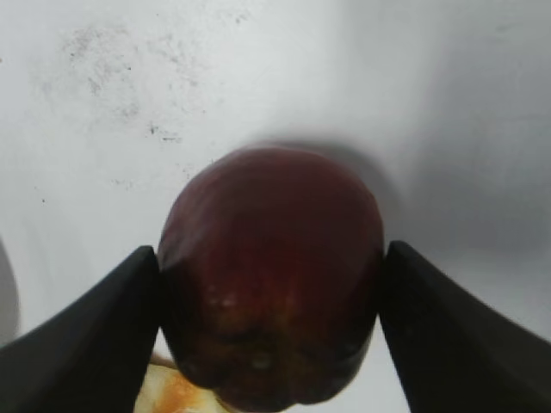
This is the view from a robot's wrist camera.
Operator: Depth to the apple at (271,293), please. Reply in plain English.
Robot: Relative to the camera, the apple at (271,293) sits at a depth of 3.9 inches.
Operator: What distance is there between the point at (527,48) and the apple at (271,293)? Reply in plain English.
Robot: From the point at (527,48) to the apple at (271,293) it is 4.5 inches.
Operator: The point at (131,103) farther than the point at (527,48) by? Reply in plain English.
Robot: Along the depth axis, the point at (131,103) lies beyond the point at (527,48) by 1.0 inches.
Operator: Of the point at (502,195) and the point at (344,255), which one is farther from the camera? Reply in plain English.
Robot: Depth comparison of the point at (344,255) and the point at (502,195): the farther is the point at (502,195).
Operator: Estimate depth: the point at (30,31). Reply in plain English.
Robot: In camera coordinates, the point at (30,31) has a depth of 6.1 inches.
Operator: checking depth order, the point at (33,385) or the point at (377,330) nearer the camera? Reply in plain English.
Robot: Depth-wise, of the point at (33,385) and the point at (377,330), the nearer is the point at (33,385).
Operator: The point at (33,385) is how far from the point at (30,31)? Reply in plain English.
Robot: Between the point at (30,31) and the point at (33,385), the distance is 5.5 inches.
